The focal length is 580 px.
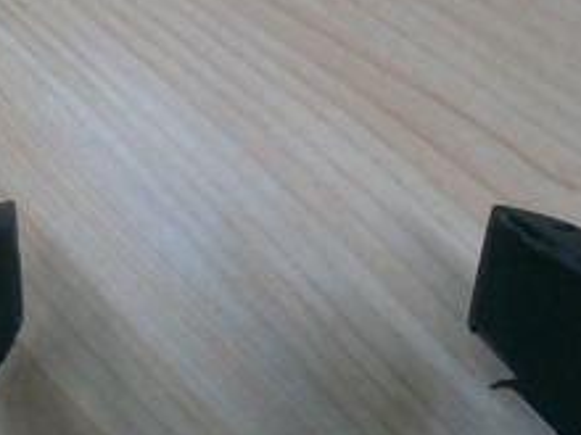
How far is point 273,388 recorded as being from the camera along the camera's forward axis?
0.107 meters

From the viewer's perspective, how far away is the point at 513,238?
0.297ft

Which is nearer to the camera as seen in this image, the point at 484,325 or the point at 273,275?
the point at 484,325

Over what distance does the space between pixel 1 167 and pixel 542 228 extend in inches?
4.07

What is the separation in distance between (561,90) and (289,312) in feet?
0.344

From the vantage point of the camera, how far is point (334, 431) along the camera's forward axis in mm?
106

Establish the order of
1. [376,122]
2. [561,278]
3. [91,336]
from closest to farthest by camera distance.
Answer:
[561,278]
[91,336]
[376,122]

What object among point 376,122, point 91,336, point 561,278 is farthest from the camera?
point 376,122

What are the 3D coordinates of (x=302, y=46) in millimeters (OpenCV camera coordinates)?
(3, -47, 158)

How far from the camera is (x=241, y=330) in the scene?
0.111m

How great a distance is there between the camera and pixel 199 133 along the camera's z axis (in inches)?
5.30

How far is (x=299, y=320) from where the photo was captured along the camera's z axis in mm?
116

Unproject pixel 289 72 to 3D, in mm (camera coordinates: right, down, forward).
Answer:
(-1, -38, 152)

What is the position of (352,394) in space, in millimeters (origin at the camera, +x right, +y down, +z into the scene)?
(11, 33, 110)

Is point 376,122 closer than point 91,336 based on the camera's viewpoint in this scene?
No

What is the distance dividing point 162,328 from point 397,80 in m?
0.093

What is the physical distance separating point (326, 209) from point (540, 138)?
64 mm

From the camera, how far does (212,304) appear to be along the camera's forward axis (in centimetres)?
11.3

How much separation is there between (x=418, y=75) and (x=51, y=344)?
11.6 centimetres

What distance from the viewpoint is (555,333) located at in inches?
3.27

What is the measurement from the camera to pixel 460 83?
0.535ft

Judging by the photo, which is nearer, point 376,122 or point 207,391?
point 207,391
